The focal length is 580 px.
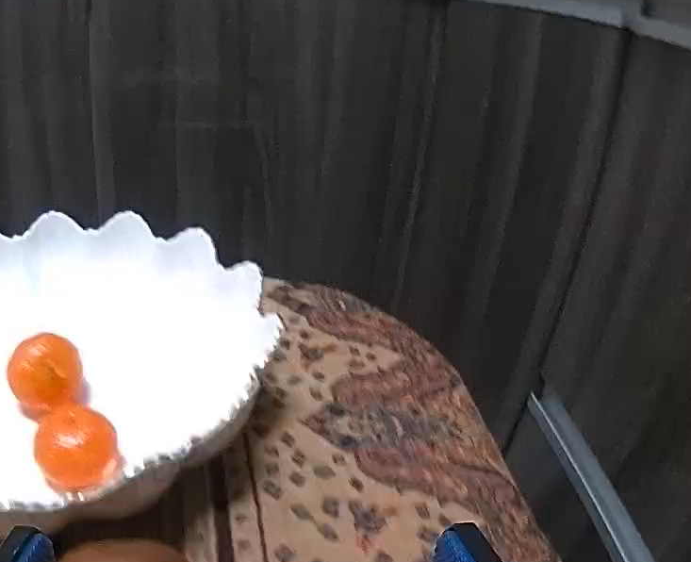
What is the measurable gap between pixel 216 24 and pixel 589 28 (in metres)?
0.45

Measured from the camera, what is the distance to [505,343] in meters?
0.57

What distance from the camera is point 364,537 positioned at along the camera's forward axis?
27.3 centimetres

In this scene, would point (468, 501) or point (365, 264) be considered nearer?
point (468, 501)

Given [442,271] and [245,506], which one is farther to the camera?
[442,271]

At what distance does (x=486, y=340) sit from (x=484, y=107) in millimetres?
251

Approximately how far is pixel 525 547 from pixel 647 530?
0.14m

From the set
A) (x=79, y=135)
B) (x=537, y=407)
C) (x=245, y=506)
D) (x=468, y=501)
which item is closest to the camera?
(x=245, y=506)

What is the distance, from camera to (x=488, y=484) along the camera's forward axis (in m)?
0.32

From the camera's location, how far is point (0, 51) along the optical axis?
61.0 centimetres

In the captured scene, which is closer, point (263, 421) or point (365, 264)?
point (263, 421)

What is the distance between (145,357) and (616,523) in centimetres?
36.7

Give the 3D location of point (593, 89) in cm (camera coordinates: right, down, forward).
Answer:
(20.0, -15.6, 41.8)

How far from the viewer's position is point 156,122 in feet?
2.32

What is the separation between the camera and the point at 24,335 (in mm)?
368

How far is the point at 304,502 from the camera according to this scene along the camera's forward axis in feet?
0.96

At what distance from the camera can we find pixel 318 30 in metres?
0.70

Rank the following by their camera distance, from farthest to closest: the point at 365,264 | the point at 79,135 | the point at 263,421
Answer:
the point at 365,264 > the point at 79,135 > the point at 263,421

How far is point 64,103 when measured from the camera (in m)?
0.67

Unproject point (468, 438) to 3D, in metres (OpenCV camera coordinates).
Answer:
(0.080, 0.095, 0.352)

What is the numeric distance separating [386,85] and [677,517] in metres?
0.61

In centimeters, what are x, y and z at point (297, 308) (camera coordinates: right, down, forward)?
(-3.8, 2.2, 45.8)

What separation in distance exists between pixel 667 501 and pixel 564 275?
0.21 m
